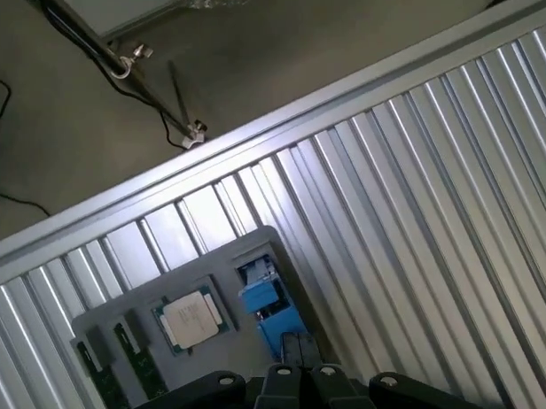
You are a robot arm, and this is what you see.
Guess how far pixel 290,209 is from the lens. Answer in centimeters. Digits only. 32.7
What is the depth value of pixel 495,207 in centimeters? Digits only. 33.3
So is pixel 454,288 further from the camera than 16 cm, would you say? yes
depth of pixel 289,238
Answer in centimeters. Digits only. 32.7
